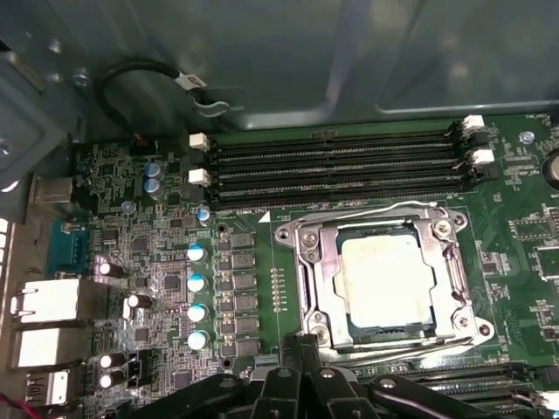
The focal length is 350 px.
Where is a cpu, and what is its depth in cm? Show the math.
Pixel: (384, 279)
Opposite edges: (334, 283), (433, 278)
Size in pixels = sqrt((433 - 334)^2 + (283 - 278)^2) = 99 px
Physical size: about 5.0 cm
Depth = focal length * physical size / size in pixels = 350 * 5.0 / 99 = 17.7 cm
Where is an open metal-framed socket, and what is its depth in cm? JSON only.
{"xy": [307, 263], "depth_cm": 17.5}
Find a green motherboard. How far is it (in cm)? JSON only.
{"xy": [515, 210], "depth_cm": 18.9}
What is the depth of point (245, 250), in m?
0.18
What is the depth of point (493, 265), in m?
0.18
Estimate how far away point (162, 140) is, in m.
0.20
